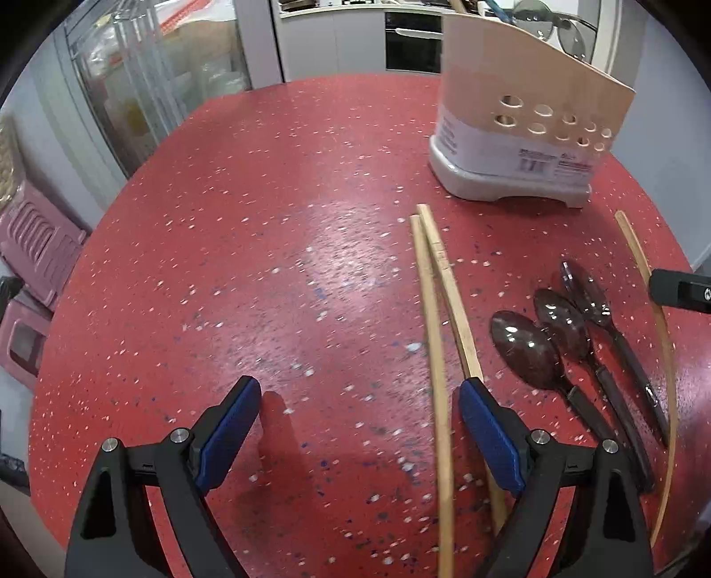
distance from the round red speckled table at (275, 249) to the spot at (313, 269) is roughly 32 millimeters
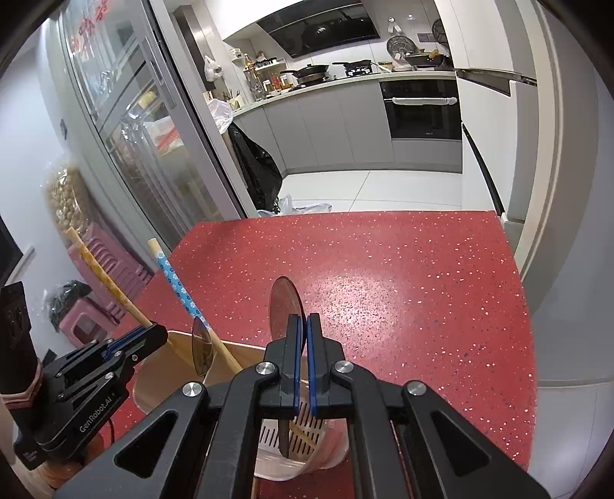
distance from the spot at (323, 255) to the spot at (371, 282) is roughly 103 millimeters
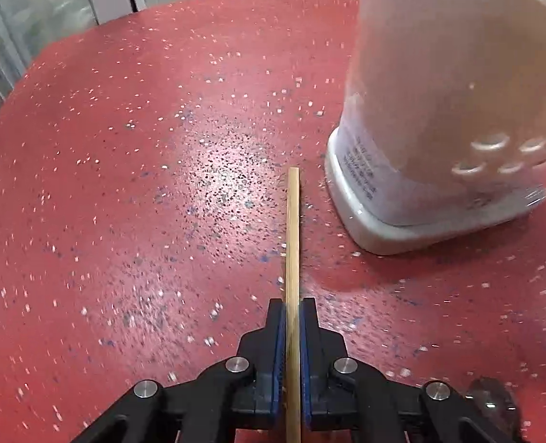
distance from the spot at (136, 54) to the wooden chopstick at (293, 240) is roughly 250 millimeters
